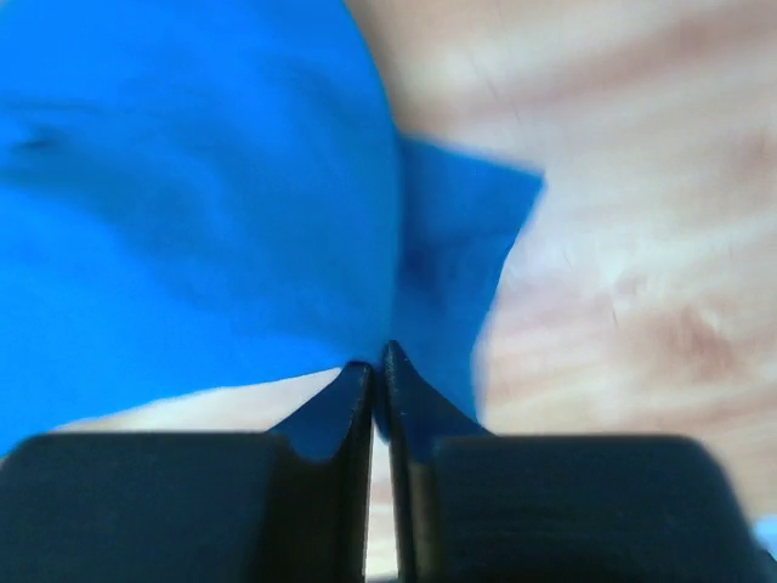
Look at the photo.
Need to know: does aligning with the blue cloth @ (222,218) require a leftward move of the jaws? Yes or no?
Yes
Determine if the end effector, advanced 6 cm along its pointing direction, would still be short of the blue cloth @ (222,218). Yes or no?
Yes
